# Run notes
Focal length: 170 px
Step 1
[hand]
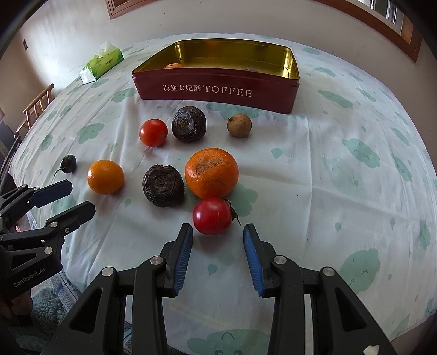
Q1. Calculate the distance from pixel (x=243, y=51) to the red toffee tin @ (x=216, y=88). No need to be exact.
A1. 177 millimeters

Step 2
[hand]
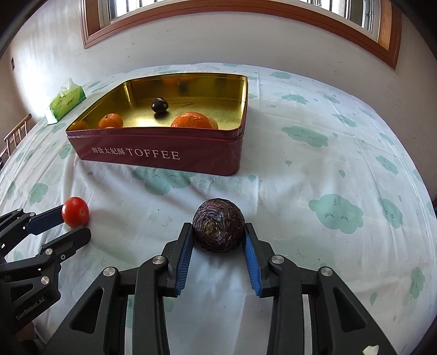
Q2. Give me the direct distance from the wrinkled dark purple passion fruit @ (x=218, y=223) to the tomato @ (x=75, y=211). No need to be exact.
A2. 131 millimeters

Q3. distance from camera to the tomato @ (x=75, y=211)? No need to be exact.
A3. 112 millimeters

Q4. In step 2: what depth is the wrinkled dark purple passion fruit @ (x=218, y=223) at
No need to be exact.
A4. 105 millimeters

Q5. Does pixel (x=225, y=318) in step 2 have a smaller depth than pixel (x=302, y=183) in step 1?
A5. Yep

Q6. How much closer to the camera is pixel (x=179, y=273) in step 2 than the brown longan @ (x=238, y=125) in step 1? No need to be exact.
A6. 83 millimeters

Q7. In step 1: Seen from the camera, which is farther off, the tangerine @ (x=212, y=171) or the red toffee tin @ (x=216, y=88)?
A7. The red toffee tin

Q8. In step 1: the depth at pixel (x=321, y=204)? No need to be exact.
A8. 133 millimeters

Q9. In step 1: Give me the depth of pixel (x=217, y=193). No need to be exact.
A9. 124 millimeters

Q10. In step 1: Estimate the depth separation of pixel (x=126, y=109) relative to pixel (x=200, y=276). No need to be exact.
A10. 103 millimeters

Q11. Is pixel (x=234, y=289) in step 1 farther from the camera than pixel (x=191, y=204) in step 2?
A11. Nope

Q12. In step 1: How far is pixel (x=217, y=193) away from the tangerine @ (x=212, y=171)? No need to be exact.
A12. 17 millimeters

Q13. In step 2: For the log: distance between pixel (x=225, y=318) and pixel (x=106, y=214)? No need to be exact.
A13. 136 millimeters

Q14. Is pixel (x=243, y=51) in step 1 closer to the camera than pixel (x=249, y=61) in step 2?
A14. Yep

